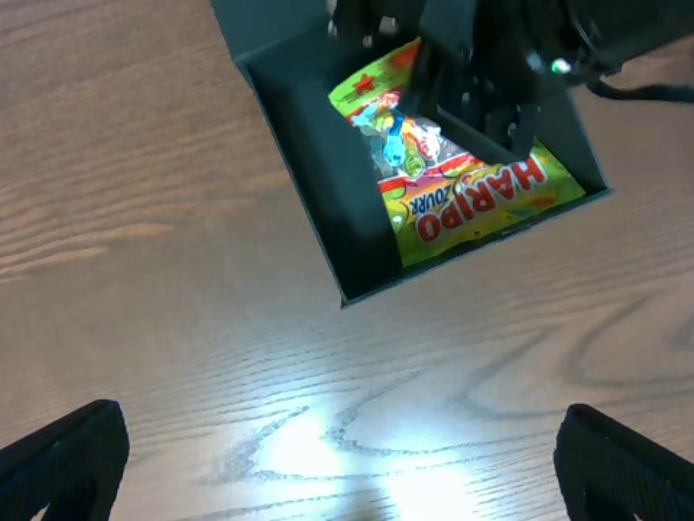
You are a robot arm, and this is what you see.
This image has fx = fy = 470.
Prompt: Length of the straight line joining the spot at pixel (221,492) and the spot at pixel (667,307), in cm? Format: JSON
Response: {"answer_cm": 41.6}

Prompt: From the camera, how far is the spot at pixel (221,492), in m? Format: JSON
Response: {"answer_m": 0.411}

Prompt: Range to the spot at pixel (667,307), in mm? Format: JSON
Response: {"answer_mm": 399}

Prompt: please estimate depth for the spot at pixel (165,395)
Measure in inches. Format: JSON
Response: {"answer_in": 16.0}

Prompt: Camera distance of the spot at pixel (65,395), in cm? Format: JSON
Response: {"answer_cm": 40.6}

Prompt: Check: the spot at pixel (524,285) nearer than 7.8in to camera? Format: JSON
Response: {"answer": false}

